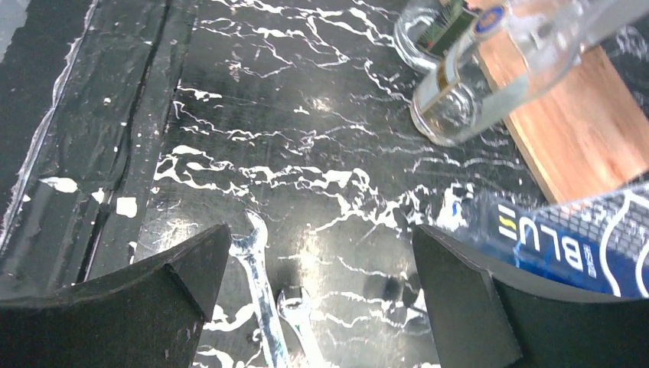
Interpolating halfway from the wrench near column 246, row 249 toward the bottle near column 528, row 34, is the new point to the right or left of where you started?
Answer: Right
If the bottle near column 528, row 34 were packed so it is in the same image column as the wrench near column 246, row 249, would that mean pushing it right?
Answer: No
